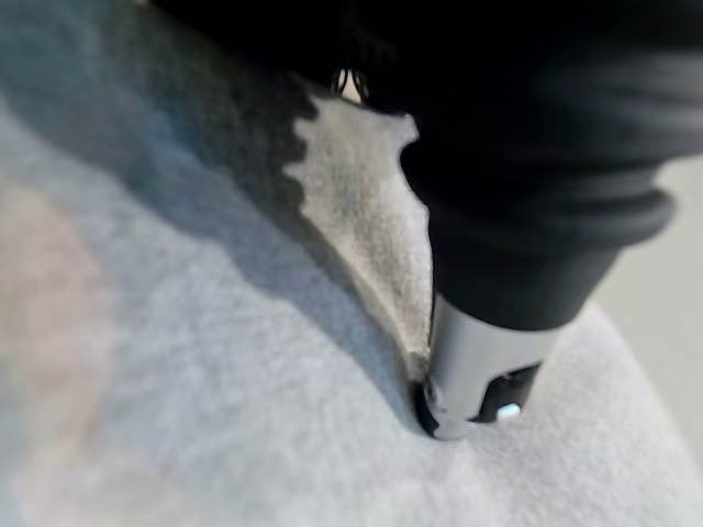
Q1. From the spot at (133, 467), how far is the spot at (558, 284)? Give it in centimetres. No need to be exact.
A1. I get 11 cm.

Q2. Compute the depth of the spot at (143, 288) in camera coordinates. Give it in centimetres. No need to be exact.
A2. Somewhere near 10 cm.

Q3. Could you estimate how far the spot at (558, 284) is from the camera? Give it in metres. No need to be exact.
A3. It's 0.07 m away.

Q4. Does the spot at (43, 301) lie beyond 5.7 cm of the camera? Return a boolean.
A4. true

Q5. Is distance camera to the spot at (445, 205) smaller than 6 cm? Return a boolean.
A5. false

